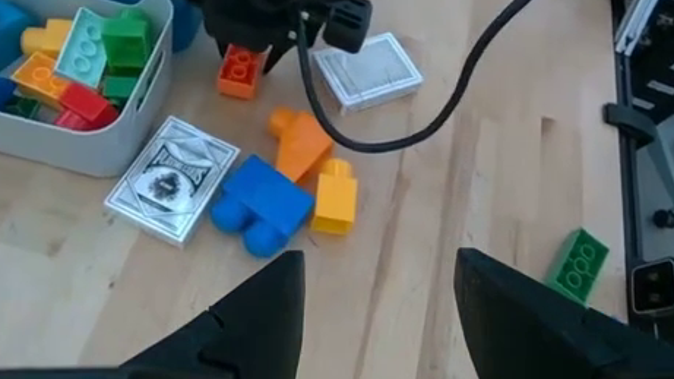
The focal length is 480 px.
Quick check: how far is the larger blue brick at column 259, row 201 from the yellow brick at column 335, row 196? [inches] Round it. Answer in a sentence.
A straight line from the larger blue brick at column 259, row 201 to the yellow brick at column 335, row 196 would be 2 inches long.
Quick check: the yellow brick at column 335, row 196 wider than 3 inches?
nope
